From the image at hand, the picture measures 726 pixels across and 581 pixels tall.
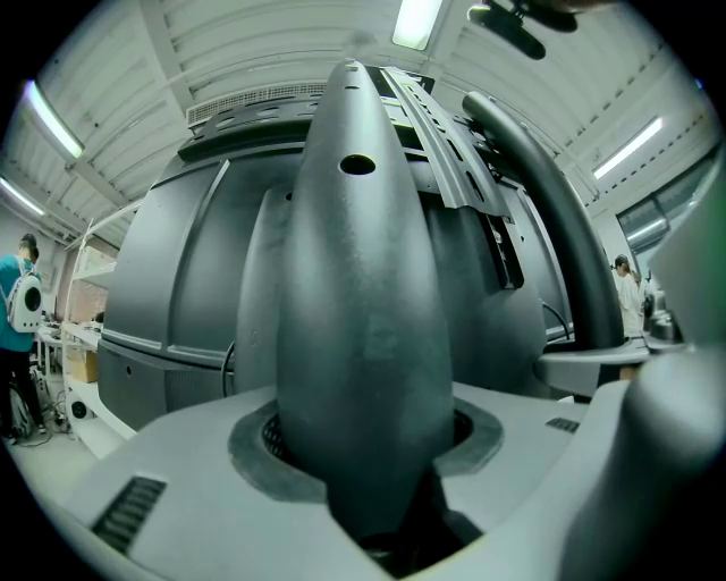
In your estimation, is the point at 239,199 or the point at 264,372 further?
the point at 239,199

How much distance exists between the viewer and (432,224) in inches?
6.67

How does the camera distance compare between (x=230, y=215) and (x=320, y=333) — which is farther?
(x=230, y=215)

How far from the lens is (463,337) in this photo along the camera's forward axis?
141mm

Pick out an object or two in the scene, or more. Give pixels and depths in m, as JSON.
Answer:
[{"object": "smooth uprights", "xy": [364, 342], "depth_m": 0.054}]

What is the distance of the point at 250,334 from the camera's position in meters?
0.123

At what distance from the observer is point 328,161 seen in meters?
0.074

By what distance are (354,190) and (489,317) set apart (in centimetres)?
16.4

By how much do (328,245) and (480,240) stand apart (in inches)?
7.36

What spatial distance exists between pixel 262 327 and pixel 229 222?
0.513 feet

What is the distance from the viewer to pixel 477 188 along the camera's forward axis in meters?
0.116

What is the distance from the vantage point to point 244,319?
12.5 cm

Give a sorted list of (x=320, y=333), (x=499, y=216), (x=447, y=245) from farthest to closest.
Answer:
1. (x=447, y=245)
2. (x=499, y=216)
3. (x=320, y=333)

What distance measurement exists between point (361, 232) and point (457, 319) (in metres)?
0.130

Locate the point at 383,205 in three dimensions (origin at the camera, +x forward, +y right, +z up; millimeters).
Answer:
(68, 8, 36)

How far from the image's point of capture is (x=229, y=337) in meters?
0.140

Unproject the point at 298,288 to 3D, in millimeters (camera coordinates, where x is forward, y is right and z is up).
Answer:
(63, -25, 1)

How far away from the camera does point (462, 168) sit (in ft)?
0.400
